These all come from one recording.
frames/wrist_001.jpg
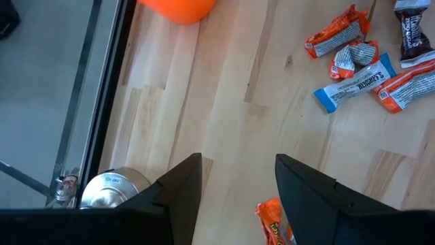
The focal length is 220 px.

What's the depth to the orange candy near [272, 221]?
Close to 28.4 cm.

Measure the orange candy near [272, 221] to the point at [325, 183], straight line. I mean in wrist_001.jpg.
That's roughly 23.7 cm.

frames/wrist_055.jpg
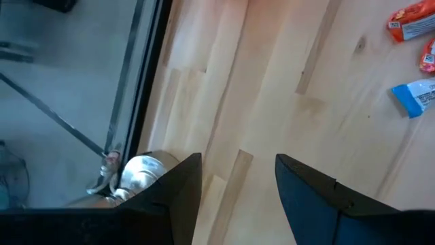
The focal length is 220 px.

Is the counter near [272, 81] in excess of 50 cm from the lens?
No

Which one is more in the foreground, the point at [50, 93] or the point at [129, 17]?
It's the point at [129, 17].

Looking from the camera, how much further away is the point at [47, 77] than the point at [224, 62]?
It's 185.3 cm farther away.

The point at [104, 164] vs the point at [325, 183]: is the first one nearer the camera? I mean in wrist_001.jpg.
No

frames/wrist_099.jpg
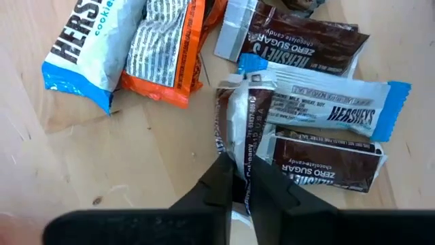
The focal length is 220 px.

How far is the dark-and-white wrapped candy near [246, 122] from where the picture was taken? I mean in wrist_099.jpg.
It's roughly 8.7 cm from the lens.

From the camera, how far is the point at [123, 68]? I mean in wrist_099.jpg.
Approximately 8.9 cm.

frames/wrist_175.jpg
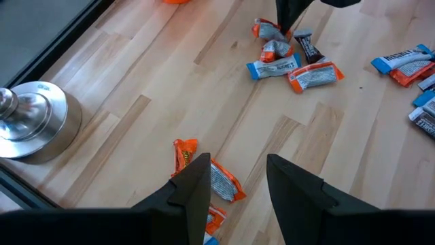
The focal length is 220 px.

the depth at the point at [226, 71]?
Around 37.8 cm.

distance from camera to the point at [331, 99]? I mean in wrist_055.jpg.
Around 25.0 cm.

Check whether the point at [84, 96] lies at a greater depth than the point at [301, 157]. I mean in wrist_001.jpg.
Yes

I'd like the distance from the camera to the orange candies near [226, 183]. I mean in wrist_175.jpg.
Somewhere near 29.2 cm.

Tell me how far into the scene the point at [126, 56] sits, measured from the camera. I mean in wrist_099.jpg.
Depth: 8.8 cm.

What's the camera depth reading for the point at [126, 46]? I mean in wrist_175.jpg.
The point at [126, 46] sits about 40.9 cm away.

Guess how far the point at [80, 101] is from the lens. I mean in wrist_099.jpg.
About 9.9 cm from the camera.

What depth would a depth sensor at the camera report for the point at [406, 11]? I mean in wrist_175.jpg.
40.7 cm from the camera.

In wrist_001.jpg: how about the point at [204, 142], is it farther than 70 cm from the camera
No

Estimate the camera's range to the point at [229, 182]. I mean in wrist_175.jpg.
Roughly 29.0 cm.

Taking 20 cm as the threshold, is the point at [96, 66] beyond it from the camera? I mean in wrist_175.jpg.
Yes

